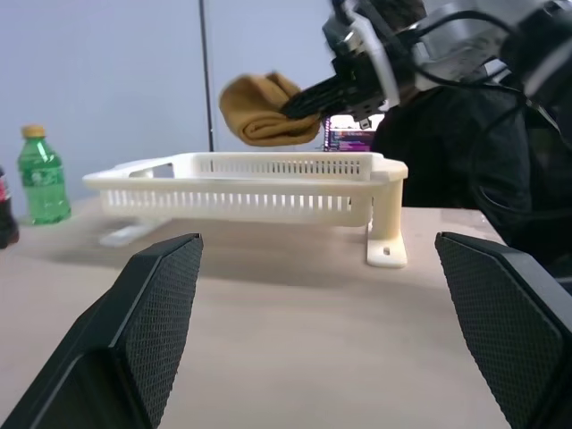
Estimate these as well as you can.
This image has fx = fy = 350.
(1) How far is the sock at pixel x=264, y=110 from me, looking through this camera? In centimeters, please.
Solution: Looks like 35.0 cm.
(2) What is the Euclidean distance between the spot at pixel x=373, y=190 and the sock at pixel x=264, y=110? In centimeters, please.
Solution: It comes to 13.2 cm.
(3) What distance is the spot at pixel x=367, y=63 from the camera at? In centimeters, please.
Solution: About 30.0 cm.
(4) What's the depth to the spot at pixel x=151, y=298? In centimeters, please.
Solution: It's 6.7 cm away.
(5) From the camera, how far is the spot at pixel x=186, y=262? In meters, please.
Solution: It's roughly 0.090 m from the lens.
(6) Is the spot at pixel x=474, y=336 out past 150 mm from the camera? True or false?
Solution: false
